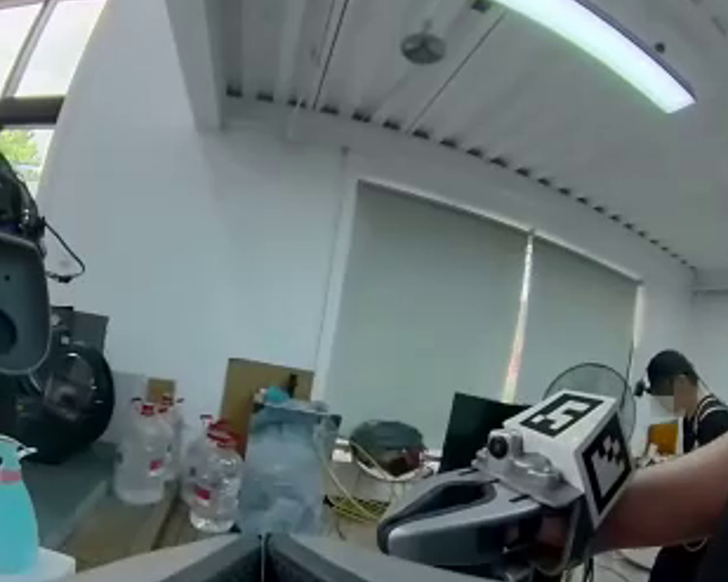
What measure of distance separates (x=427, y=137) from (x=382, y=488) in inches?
116.42

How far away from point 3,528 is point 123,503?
1636mm

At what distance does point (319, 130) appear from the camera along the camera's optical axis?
293.5cm

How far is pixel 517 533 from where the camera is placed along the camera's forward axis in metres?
0.206

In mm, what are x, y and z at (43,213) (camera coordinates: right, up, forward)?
(-2536, 782, 2197)

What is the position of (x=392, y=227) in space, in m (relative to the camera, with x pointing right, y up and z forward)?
(0.248, 0.547, 3.182)

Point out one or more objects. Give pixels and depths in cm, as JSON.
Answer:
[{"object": "spray bottle", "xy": [10, 514], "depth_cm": 26.5}]

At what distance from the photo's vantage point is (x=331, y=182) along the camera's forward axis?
9.783 feet

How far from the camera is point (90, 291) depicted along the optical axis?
7.414 ft

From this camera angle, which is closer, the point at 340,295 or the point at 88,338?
the point at 88,338

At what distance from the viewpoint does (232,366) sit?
8.276 ft

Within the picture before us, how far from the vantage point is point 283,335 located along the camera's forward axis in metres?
2.692

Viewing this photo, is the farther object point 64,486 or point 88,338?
point 88,338

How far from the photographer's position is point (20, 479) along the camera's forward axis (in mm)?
297

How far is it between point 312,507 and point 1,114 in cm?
458.8

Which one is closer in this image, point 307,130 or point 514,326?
point 307,130

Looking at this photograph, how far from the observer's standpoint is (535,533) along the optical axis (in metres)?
0.210

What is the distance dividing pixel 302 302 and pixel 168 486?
166.9cm
